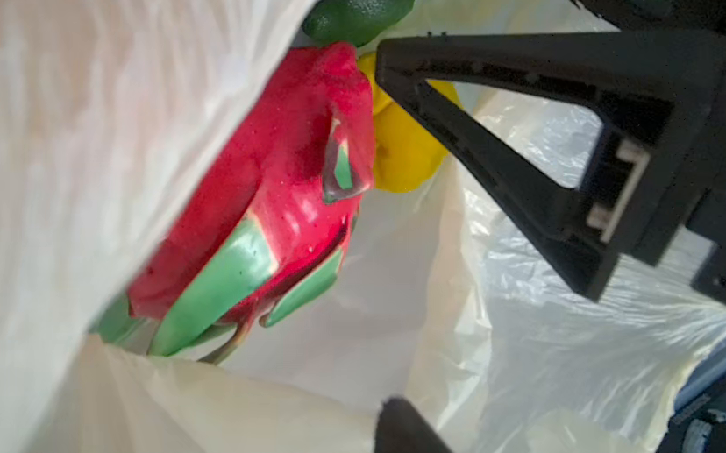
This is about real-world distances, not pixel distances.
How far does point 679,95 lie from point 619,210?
0.028m

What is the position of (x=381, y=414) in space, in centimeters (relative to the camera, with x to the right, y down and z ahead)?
(0.1, 2.5, 9.8)

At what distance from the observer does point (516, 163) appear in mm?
178

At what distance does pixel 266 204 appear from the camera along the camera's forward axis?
209 mm

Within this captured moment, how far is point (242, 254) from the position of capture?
0.207 m

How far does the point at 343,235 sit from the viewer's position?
0.242 m

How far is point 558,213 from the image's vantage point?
0.566 ft

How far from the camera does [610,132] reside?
0.151 m

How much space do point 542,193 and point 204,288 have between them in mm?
108

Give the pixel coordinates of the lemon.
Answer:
(402, 146)

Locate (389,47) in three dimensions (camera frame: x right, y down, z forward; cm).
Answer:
(0.7, -4.9, 17.6)

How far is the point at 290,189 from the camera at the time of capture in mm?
214

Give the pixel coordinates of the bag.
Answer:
[17,175]

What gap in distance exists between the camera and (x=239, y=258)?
0.679 feet
